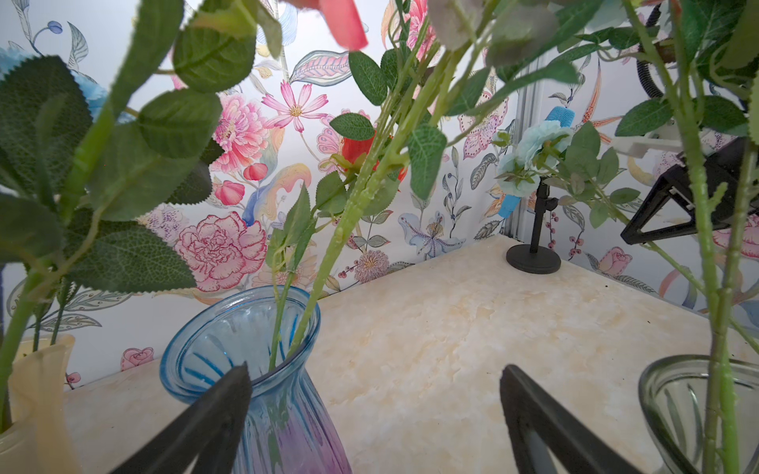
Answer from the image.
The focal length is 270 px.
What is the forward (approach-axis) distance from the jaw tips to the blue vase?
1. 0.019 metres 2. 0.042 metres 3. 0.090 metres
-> 2
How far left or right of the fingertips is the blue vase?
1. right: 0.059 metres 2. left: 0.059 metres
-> 2
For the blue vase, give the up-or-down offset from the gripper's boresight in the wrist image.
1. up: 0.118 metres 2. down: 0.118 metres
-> 2
